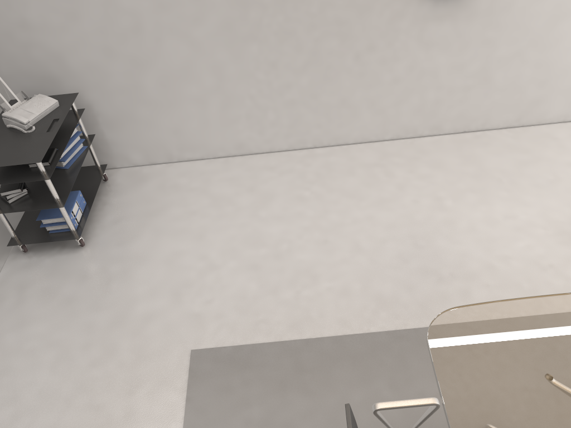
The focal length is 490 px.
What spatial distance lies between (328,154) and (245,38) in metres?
1.27

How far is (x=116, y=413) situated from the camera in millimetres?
2839

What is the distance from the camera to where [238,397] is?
2.84m

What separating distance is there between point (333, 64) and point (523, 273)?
2.20m

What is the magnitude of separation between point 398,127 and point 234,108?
4.97 feet

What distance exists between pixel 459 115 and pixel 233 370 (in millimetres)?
3068

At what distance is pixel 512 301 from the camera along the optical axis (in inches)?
90.8

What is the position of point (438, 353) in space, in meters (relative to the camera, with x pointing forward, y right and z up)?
(2.14, 0.66, -0.60)

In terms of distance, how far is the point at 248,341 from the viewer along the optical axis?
313 centimetres

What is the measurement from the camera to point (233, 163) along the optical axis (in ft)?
15.1

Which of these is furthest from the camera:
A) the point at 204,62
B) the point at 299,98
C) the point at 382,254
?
the point at 299,98

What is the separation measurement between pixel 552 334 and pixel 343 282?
1.47 metres

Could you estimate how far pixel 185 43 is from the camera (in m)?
3.95

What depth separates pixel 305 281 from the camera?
3455 mm

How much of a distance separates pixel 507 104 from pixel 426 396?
2.92 m

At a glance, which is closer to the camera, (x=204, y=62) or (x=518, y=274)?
(x=518, y=274)

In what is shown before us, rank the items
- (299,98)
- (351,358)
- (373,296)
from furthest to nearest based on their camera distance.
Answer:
(299,98), (373,296), (351,358)

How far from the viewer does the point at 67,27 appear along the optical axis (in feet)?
12.5

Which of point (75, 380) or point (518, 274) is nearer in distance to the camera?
point (75, 380)

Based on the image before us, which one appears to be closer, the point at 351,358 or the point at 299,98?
the point at 351,358

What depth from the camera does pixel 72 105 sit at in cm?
403

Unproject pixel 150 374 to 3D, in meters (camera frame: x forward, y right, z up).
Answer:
(3.01, -0.82, -0.98)

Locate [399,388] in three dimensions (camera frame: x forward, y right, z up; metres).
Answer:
(2.80, 0.65, -0.99)
